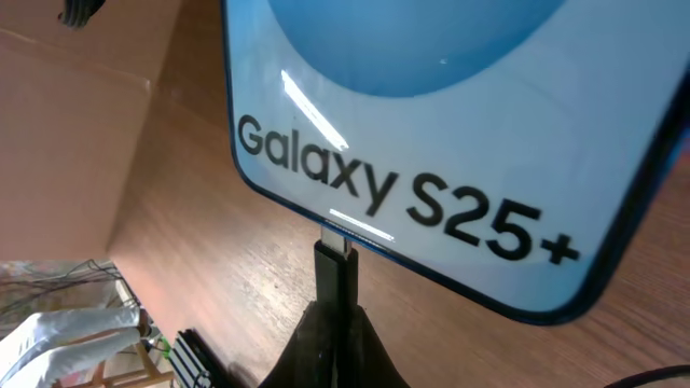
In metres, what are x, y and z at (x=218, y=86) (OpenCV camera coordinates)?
(-0.209, -0.180, 0.591)

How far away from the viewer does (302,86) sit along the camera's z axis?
6.3 cm

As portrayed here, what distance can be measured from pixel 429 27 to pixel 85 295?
8.742ft

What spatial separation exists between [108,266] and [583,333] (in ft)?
8.394

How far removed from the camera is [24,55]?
1.791 ft

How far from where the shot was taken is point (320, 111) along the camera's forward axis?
2.45 inches

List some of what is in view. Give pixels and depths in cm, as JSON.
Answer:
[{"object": "charger", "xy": [336, 265], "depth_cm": 8.7}]

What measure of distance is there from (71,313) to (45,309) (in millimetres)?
777

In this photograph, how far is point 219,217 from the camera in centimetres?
55.1

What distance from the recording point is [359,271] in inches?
15.50

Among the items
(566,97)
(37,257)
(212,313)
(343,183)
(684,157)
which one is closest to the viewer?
(566,97)

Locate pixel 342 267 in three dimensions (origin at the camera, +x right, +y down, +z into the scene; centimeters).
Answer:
(0.0, 1.9, 8.8)

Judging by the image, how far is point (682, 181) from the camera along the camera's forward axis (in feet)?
0.816

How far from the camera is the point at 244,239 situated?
51.3 cm

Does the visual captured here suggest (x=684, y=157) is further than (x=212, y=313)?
No

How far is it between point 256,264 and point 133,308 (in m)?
1.467

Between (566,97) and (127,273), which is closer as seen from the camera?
(566,97)

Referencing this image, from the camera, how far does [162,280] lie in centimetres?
63.1
